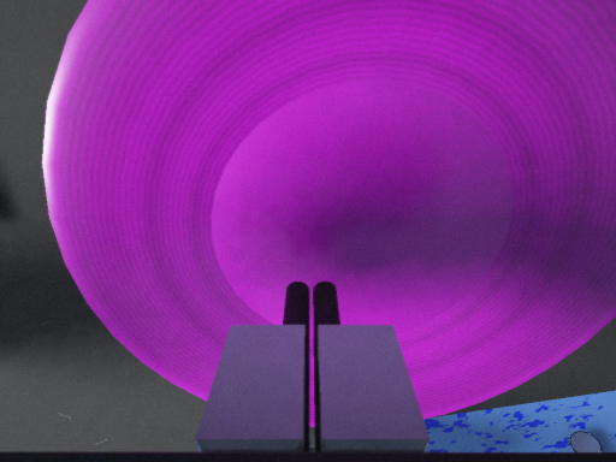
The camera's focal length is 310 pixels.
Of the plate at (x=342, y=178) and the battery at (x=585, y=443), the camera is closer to the plate.
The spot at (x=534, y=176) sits 9.4 centimeters from the camera.
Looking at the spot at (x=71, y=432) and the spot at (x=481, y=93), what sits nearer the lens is the spot at (x=481, y=93).
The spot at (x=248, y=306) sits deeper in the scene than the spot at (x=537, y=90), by 4.4 centimeters.
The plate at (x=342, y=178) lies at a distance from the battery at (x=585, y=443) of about 22.1 centimeters.
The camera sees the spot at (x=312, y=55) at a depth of 7.5 centimeters.
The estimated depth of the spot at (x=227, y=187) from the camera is 9.6 centimeters.
